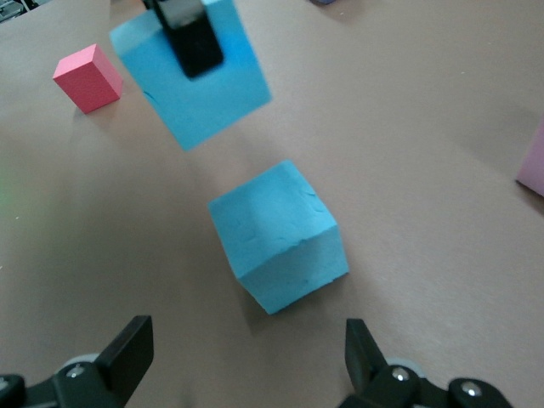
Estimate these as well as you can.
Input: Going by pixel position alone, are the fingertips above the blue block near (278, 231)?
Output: No.
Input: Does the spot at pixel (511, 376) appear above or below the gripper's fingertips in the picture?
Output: In the picture, the spot at pixel (511, 376) is below the gripper's fingertips.
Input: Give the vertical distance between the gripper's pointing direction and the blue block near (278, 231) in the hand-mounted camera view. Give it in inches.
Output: In the gripper's frame, the blue block near (278, 231)'s up/down displacement from the approach line is 1.7 inches up.
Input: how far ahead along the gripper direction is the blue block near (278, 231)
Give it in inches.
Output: Projected onto the approach axis, the distance from the fingertips to the blue block near (278, 231) comes to 0.9 inches.
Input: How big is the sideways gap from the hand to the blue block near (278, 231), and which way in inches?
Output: In the left-right direction, the blue block near (278, 231) is displaced from the claw by 0.5 inches to the right.
